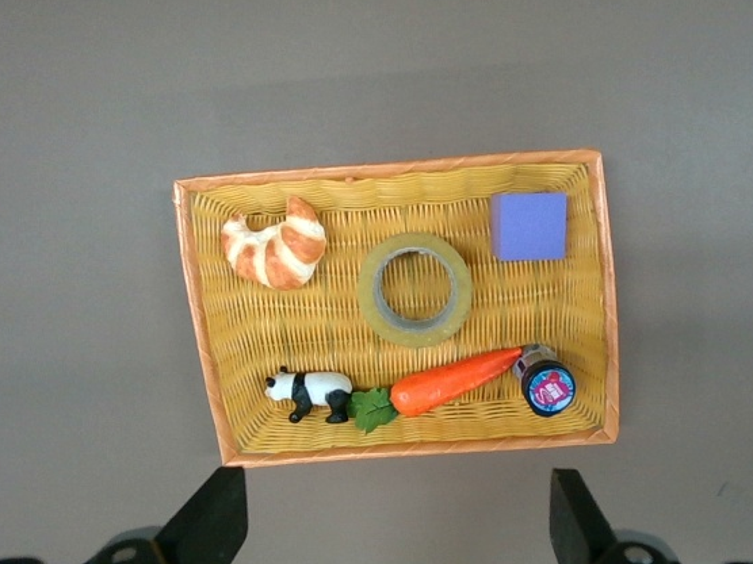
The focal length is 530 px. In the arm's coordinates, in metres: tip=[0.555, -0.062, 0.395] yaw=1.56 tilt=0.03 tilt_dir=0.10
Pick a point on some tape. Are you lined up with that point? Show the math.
Tape: at (409, 333)
Where the gripper would land: (420, 316)
Offset right in the picture ≈ -0.010 m
Offset up in the picture ≈ -0.009 m
Picture right, in the arm's axes = (cos(yaw), sin(yaw)) = (cos(1.56), sin(1.56)) = (0.011, 1.000)
Picture up, in the arm's axes = (-sin(yaw), cos(yaw)) = (-1.000, 0.011)
Move = offset right * picture right + offset up * picture up = -0.010 * (0.011, 1.000) + (-0.009) * (-1.000, 0.011) = (0.009, -0.010) m
Goal = tip + move = (0.555, -0.062) + (0.009, -0.010) = (0.564, -0.072) m
Length of the move = sqrt(0.009^2 + (-0.010)^2) = 0.013 m
Lined up (within 0.02 m)? 0.013 < 0.02, so yes
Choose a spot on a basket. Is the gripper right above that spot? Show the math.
Basket: at (253, 329)
Where the gripper would land: (420, 316)
Offset right in the picture ≈ -0.177 m
Offset up in the picture ≈ -0.010 m
Picture right, in the arm's axes = (cos(yaw), sin(yaw)) = (cos(1.56), sin(1.56)) = (0.011, 1.000)
Picture up, in the arm's axes = (-sin(yaw), cos(yaw)) = (-1.000, 0.011)
Move = offset right * picture right + offset up * picture up = -0.177 * (0.011, 1.000) + (-0.010) * (-1.000, 0.011) = (0.008, -0.177) m
Goal = tip + move = (0.555, -0.062) + (0.008, -0.177) = (0.563, -0.239) m
Length of the move = sqrt(0.008^2 + (-0.177)^2) = 0.177 m
Lined up (within 0.02 m)? 0.177 >= 0.02, so no
